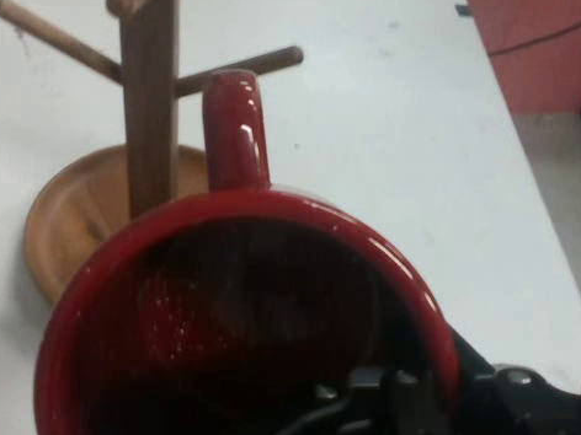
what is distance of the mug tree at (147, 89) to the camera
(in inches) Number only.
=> 13.4
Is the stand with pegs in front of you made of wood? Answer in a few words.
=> Yes, it looks wooden.
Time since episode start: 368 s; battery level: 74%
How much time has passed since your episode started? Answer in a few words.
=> 368 seconds
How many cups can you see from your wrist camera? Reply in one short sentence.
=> I can see one cup.
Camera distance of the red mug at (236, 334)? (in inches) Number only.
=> 7.9
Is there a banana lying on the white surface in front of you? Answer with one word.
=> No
